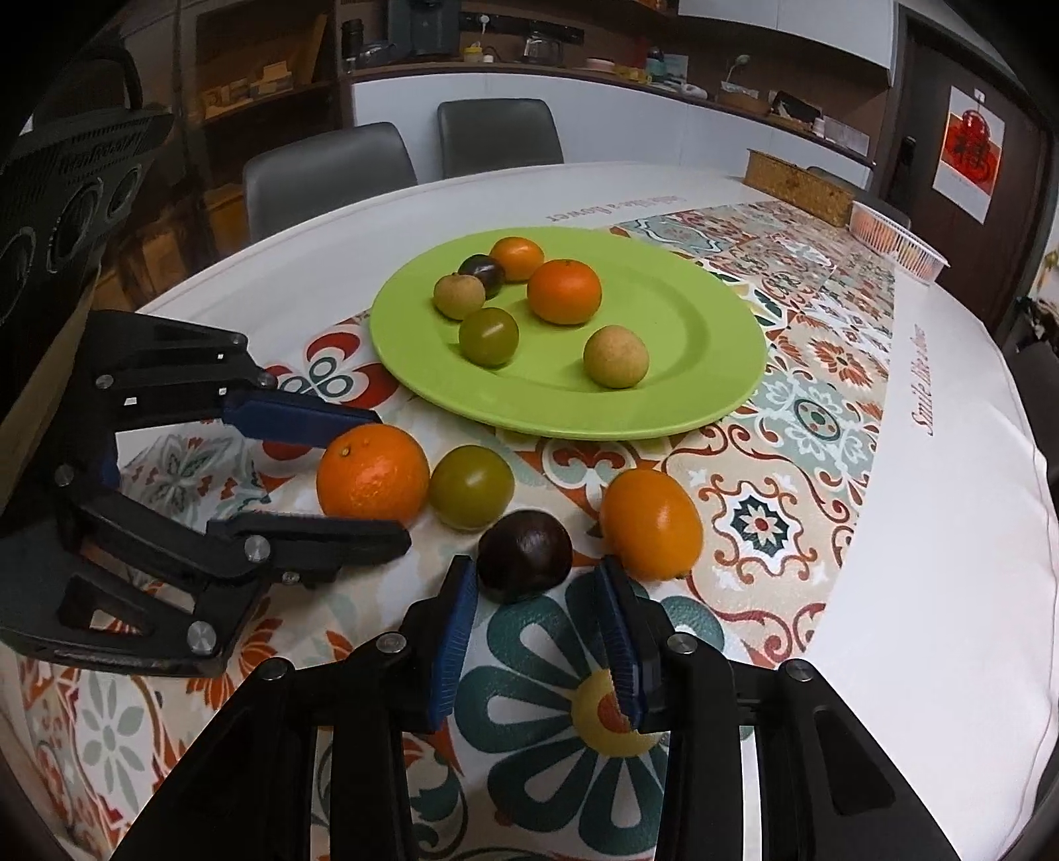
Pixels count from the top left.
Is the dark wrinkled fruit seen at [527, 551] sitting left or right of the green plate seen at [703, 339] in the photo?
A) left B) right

A

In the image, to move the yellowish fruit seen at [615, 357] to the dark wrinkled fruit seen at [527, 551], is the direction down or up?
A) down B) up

A

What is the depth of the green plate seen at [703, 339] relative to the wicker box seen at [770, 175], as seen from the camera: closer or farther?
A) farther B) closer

B

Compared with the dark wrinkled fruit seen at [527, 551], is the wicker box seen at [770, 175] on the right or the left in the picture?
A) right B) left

A

